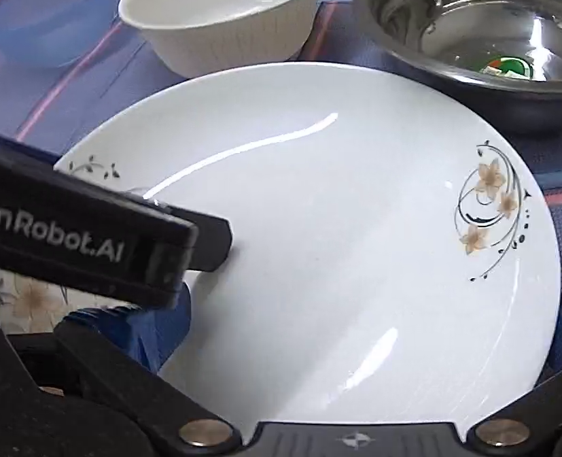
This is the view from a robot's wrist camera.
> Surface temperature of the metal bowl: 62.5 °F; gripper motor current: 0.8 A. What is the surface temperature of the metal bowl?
The surface temperature of the metal bowl is 62.5 °F.
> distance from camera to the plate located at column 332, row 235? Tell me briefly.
That's 17.6 cm.
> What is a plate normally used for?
A plate is normally used for serving and eating food.
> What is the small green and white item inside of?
It is in the shiny metal bowl.
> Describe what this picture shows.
A robot gripper reaches over a large white plate with a floral design, with a white bowl and a metal bowl behind it on a blue cloth with stripes.
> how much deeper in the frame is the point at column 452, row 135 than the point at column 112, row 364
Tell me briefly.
Close to 9.1 cm.
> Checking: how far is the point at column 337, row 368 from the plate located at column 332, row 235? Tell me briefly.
They're about 5.0 cm apart.
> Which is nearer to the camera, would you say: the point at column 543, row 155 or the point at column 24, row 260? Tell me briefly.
The point at column 24, row 260, it seems.
